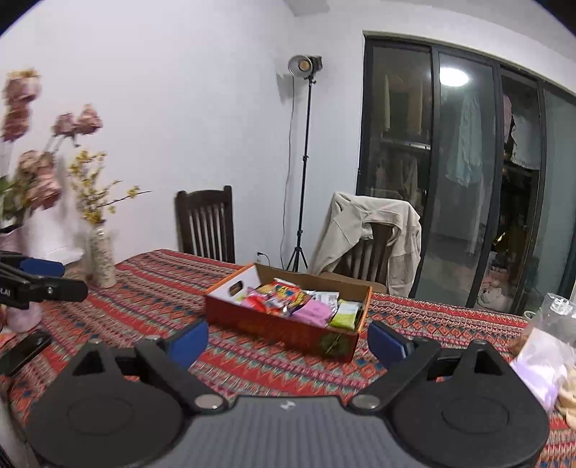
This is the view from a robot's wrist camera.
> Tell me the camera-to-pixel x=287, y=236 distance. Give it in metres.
Pixel x=287, y=236 sits about 2.07 meters away.
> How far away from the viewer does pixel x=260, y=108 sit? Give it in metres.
I'd estimate 1.49 meters.
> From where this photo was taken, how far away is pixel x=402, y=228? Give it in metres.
Estimated at 1.26 meters.
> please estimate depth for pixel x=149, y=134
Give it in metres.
0.82 meters or so.
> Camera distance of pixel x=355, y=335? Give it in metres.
I'd say 0.44 meters.
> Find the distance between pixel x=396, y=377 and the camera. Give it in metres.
The camera is 0.07 meters from pixel x=396, y=377.
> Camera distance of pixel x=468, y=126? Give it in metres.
Looks like 1.63 meters.
